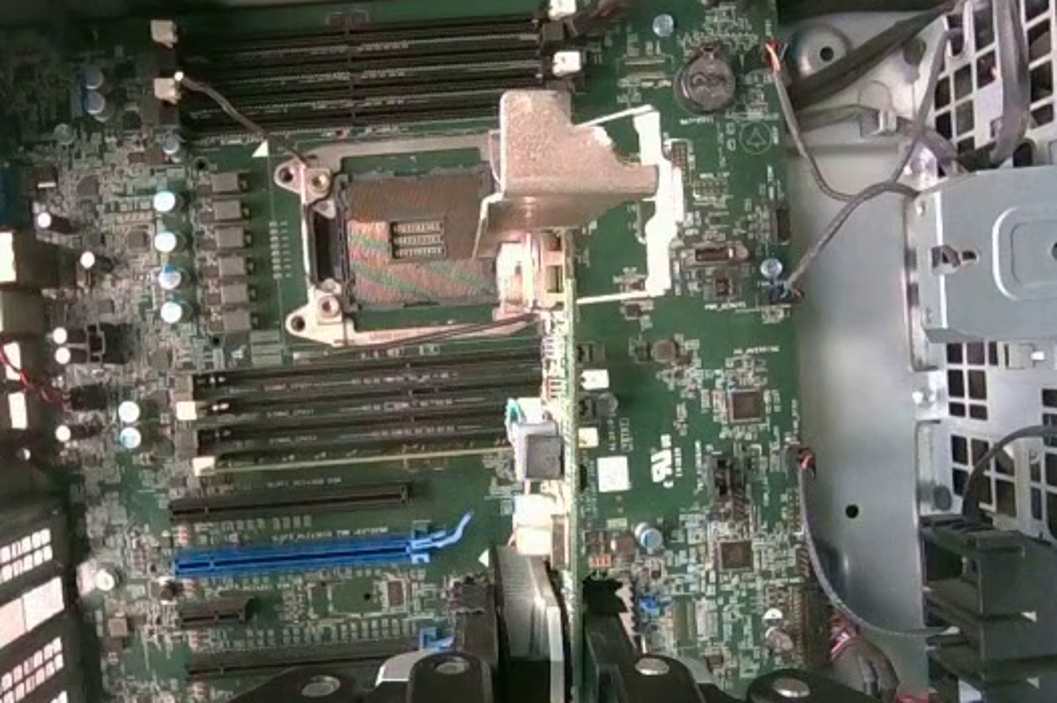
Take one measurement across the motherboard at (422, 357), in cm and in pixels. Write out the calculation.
Actual size ≈ 29.7 cm
Edge pixels: (0, 393), (793, 327)
Apparent size = √((793 − 0)² + (393 − 327)²) = 796 px
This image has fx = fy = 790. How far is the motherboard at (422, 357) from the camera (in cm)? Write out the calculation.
Depth = focal length × actual size / apparent size = 790 × 29.7 / 796 = 29.5 cm
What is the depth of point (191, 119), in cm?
29.5
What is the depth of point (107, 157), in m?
0.30
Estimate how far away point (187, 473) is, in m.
0.30
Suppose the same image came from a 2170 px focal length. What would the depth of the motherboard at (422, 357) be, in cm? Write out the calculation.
Depth = focal length × actual size / apparent size = 2170 × 29.7 / 796 = 81.0 cm
